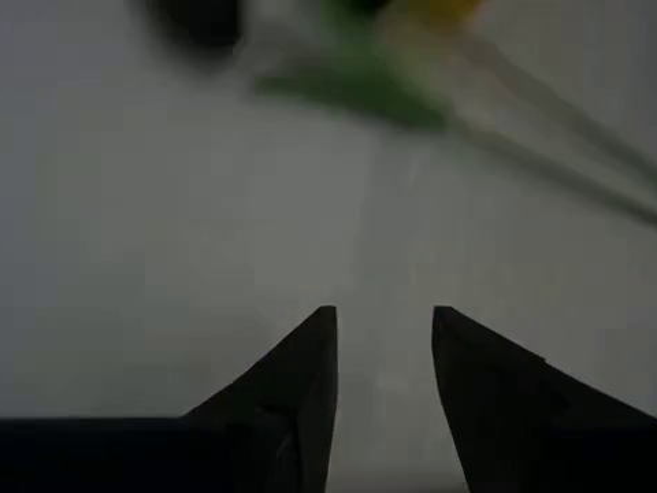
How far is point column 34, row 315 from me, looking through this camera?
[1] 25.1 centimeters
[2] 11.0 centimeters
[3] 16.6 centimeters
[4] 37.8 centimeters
3

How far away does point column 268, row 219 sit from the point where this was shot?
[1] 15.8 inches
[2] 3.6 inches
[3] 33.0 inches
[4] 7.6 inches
4

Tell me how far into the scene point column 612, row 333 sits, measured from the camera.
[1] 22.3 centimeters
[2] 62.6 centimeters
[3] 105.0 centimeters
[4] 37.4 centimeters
1

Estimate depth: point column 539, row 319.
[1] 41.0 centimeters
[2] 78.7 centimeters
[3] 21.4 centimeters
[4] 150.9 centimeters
3

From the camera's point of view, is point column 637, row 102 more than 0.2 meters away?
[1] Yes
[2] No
1

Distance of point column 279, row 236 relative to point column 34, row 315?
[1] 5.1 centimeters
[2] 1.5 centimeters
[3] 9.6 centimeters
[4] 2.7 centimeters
3

